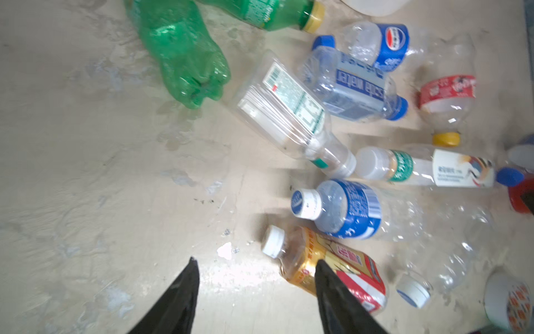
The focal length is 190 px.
<question>After the wrist spins the camera half a turn around its viewing axis, where would the red label seen at 457,86 be relative to the white-green label seen at 306,109: left or right?</question>
<answer>left</answer>
<question>A cursor meant for the green bottle seen at 177,39 was placed on the red label seen at 457,86 by mistake. Which direction, as seen in this photo, corrects it: left or right?</question>
<answer>left</answer>
<question>If this photo were mirrored horizontally, would the white-green label seen at 306,109 appear to the right or left of the green bottle seen at 177,39?</question>
<answer>left</answer>
<question>Using top-left origin pixel coordinates, which of the white-green label seen at 306,109 or the green bottle seen at 177,39 has the minimum vertical coordinate?</question>
<answer>the green bottle</answer>
<question>If a depth map placed the red label seen at 457,86 at the distance where the green bottle seen at 177,39 really is, would the mapped distance for the red label seen at 457,86 be too low or too high?</question>
<answer>too low</answer>
<question>If the two were slid sideways, each keeping its distance from the camera, until they overlapped in the picture, which of the green bottle seen at 177,39 or the red label seen at 457,86 would be partly hidden?</question>
<answer>the red label</answer>
